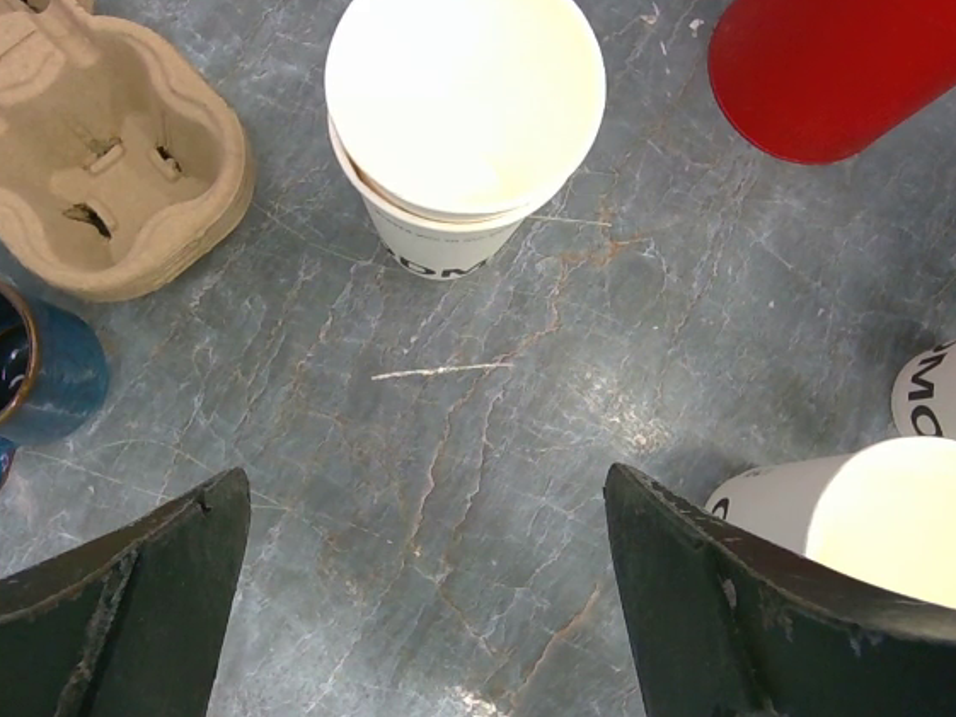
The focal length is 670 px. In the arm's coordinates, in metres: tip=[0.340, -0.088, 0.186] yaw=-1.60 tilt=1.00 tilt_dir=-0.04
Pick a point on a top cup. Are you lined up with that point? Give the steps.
Top cup: pixel (467, 91)
Going straight down, the gripper lands at: (429, 481)
Offset right in the image ≈ 0.013 m
Offset up in the image ≈ 0.127 m
Image right, in the arm's axes = (cos(yaw), sin(yaw)) = (cos(-1.60), sin(-1.60)) = (-0.029, -1.000)
Image up, in the arm's axes = (-sin(yaw), cos(yaw)) = (1.000, -0.029)
Move = offset right × image right + offset up × image up = 0.013 × (-0.029, -1.000) + 0.127 × (1.000, -0.029) = (0.127, -0.017) m
Target = tip + move = (0.340, -0.088) + (0.127, -0.017) = (0.467, -0.105) m
Length of the move = √(0.127² + (-0.017)²) = 0.128 m
Lined up (within 0.02 m)? 0.128 ≥ 0.02, so no
